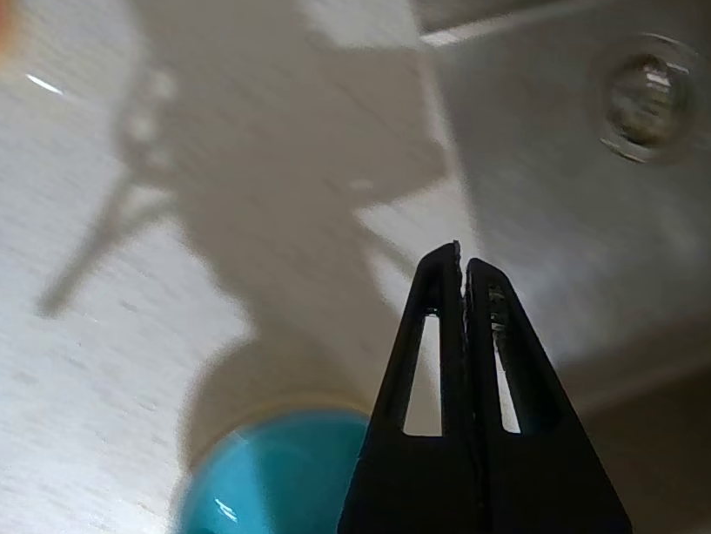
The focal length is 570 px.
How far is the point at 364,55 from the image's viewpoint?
0.31m

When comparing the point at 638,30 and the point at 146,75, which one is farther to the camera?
the point at 638,30

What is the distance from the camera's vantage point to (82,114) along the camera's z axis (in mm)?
301

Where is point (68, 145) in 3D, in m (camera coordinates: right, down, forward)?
(-0.144, -0.061, 0.299)

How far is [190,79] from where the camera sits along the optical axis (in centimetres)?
30.8

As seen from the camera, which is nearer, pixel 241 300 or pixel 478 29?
pixel 241 300

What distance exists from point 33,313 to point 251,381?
4.38 inches

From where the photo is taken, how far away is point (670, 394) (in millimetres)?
502

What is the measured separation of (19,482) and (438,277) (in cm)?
27.2

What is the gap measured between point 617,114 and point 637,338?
21.9 centimetres

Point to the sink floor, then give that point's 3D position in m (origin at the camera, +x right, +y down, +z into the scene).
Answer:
[585, 214], at (0.222, -0.050, 0.530)

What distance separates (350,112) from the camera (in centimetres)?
31.2

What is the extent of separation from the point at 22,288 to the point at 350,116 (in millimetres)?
187

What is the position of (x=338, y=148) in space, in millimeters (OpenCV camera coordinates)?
(-9, -64, 311)

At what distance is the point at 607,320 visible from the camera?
535 mm

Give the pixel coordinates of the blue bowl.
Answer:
(262, 502)

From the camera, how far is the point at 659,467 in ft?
1.32

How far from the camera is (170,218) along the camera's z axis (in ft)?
0.99
